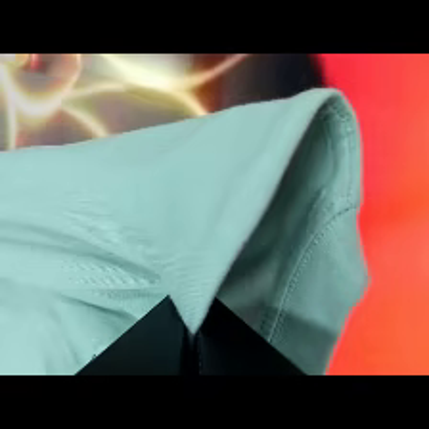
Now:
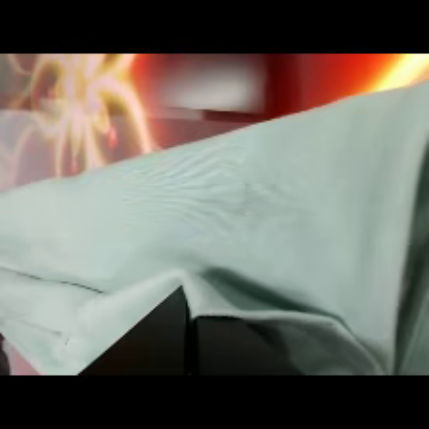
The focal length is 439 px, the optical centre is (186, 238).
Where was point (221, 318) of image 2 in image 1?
on the gripper
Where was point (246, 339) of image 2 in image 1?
on the gripper
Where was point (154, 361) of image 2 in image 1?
on the gripper
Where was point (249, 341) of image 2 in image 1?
on the gripper
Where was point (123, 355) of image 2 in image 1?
on the gripper
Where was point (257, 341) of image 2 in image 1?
on the gripper
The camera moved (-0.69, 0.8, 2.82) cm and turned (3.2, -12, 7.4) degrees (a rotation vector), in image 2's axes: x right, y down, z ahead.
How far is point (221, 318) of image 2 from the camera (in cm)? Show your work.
Match in image 1: it moves with the camera, so can't triangulate
Depth by eye: about 15.9 cm
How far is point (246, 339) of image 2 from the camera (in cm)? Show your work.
Match in image 1: it moves with the camera, so can't triangulate
Depth by eye: about 14.2 cm
